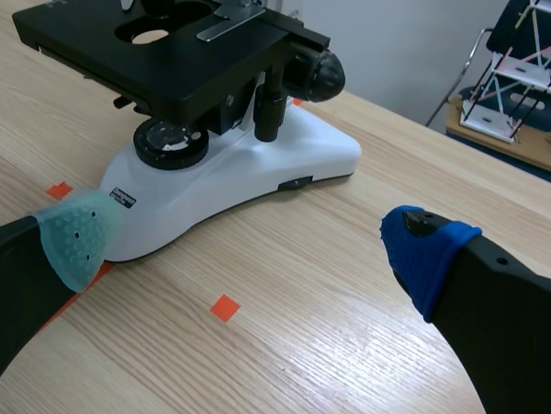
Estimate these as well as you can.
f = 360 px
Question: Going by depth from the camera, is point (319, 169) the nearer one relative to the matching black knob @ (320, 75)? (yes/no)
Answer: no

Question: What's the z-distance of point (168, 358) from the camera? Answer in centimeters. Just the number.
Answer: 27.8

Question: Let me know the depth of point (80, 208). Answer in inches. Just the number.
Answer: 3.9

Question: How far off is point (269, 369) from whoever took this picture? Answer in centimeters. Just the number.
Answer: 28.3

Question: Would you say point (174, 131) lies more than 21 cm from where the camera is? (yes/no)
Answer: yes

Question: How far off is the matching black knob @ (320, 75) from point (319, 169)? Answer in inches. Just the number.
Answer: 4.2

